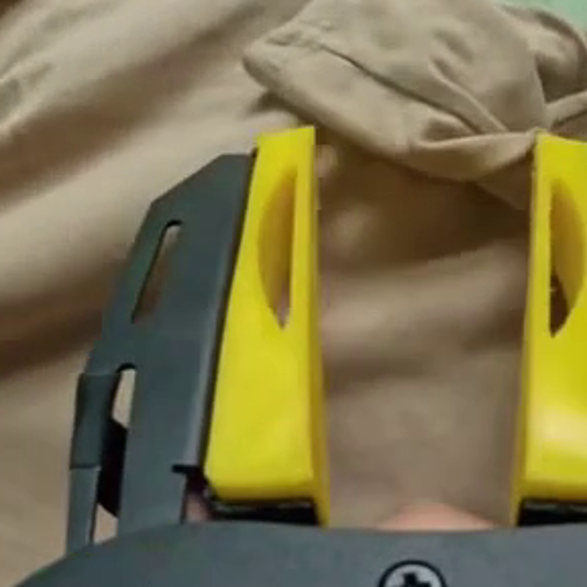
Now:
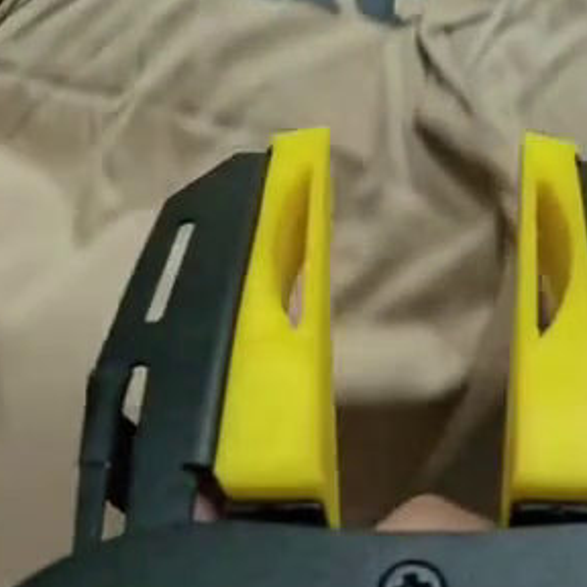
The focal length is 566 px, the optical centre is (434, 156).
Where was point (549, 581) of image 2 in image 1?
on the gripper
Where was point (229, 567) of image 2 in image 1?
on the gripper
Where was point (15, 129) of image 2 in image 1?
out of view
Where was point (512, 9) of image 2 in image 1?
out of view
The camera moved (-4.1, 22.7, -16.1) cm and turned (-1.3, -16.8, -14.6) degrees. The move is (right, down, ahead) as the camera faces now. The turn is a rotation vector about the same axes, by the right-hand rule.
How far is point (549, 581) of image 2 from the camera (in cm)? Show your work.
In image 1: it moves with the camera, so can't triangulate
Estimated depth ≈ 4.5 cm
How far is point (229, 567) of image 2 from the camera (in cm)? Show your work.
In image 1: it moves with the camera, so can't triangulate
Estimated depth ≈ 4.5 cm
